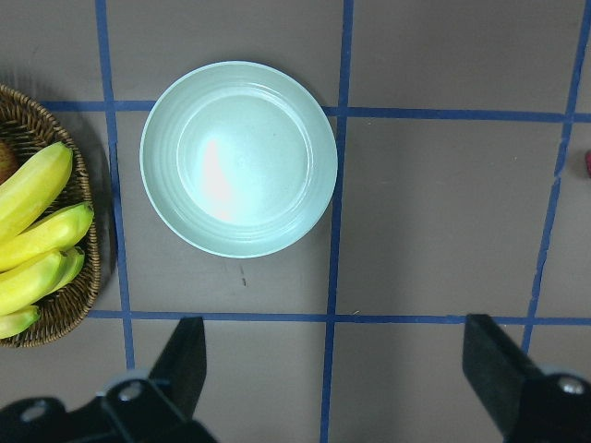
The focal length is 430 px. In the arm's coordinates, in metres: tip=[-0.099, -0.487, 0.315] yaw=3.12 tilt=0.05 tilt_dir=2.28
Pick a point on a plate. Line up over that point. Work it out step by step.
Plate: at (238, 148)
Going straight down, the gripper lands at: (309, 186)
Gap right in the image ~ -0.072 m
Gap up in the image ~ 0.040 m
Image right, in the arm's axes = (cos(yaw), sin(yaw)) = (cos(3.12), sin(3.12)) = (-1.000, 0.022)
Image up, in the arm's axes = (-sin(yaw), cos(yaw)) = (-0.022, -1.000)
Move = gap right * image right + gap up * image up = -0.072 * (-1.000, 0.022) + 0.040 * (-0.022, -1.000) = (0.071, -0.042) m
New position = tip + move = (-0.099, -0.487) + (0.071, -0.042) = (-0.028, -0.529) m
Length of the move = sqrt(0.071**2 + (-0.042)**2) = 0.082 m
Lined up before moving (within 0.02 m)? 0.082 >= 0.02, so no
